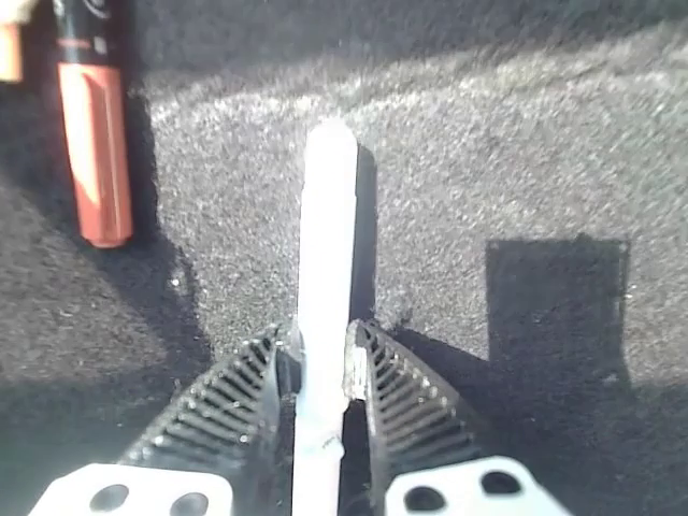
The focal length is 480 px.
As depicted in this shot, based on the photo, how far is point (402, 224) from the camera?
13.3 centimetres

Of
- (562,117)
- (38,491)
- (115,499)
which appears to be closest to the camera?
(115,499)

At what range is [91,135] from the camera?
4.70 inches

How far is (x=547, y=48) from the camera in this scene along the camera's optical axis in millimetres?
119

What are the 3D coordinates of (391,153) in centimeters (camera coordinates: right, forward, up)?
(0.9, 12.7, 2.8)

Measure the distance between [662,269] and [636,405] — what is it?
0.146ft

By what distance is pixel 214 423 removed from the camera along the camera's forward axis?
0.09 m

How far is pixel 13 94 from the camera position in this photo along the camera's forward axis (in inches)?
4.96

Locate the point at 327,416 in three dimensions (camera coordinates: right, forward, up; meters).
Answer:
(-0.008, 0.129, -0.042)

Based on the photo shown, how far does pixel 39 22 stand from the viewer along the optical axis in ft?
0.40

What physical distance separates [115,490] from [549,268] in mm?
114

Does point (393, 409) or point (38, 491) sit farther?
point (38, 491)

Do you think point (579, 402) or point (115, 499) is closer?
point (115, 499)

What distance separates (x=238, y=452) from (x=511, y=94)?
0.337 feet

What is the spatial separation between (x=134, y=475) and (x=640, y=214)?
0.13 metres

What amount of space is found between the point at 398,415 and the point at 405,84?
0.260 ft

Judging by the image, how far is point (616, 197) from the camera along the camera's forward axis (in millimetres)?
129

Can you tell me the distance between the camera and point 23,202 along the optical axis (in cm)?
13.5

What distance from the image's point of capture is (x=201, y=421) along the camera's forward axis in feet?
0.31

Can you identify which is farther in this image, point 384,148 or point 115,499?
point 384,148

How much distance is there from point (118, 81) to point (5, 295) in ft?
0.24

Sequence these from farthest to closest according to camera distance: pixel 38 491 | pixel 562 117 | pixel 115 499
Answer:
pixel 38 491 > pixel 562 117 > pixel 115 499

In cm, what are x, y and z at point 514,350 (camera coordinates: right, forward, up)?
(4.6, 14.4, -2.7)
